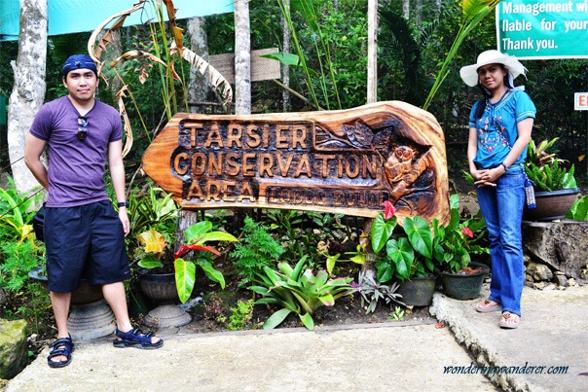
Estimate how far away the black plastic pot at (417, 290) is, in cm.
407.8
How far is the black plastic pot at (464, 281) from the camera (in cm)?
401.6
